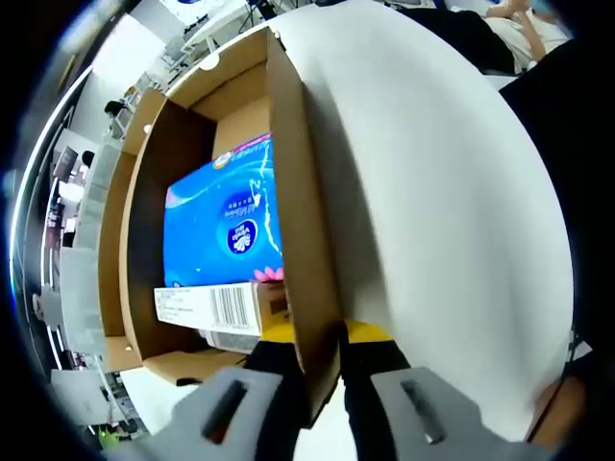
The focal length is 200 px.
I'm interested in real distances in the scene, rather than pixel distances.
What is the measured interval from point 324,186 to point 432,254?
0.335 feet

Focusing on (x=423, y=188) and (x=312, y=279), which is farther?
(x=423, y=188)

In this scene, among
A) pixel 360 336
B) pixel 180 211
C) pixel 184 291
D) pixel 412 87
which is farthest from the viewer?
pixel 412 87

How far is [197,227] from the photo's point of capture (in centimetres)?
12.4

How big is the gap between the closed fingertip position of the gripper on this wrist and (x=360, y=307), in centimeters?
3.8

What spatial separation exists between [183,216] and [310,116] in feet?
0.512

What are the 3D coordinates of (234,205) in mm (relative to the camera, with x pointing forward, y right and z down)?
(115, -51, -17)

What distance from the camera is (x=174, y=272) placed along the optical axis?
0.130 metres

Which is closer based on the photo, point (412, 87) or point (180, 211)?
point (180, 211)

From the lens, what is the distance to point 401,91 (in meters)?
0.162

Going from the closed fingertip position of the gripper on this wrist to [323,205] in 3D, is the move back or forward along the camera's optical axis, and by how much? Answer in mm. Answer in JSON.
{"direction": "forward", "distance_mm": 36}

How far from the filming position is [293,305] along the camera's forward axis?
7.2cm

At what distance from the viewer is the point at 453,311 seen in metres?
0.118

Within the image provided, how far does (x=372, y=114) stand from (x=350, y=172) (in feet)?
0.224

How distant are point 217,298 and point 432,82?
11.18 inches

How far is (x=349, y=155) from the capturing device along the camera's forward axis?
166 mm

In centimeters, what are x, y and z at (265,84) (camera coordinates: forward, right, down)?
(19.1, -6.4, -17.9)

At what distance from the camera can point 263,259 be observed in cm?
10.5

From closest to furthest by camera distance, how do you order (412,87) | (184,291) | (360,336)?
(360,336)
(184,291)
(412,87)

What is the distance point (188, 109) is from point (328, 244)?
25.1cm

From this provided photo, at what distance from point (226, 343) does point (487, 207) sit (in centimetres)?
25.0

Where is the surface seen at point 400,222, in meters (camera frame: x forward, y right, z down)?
(0.143, 0.061, -0.008)

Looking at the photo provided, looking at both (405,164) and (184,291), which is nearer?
(184,291)

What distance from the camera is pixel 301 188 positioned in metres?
0.111

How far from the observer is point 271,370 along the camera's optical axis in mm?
62

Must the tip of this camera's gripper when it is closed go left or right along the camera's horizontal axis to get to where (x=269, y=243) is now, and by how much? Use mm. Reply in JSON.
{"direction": "left", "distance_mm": 23}

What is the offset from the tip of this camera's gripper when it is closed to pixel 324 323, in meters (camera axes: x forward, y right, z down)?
(-0.025, 0.005, -0.003)
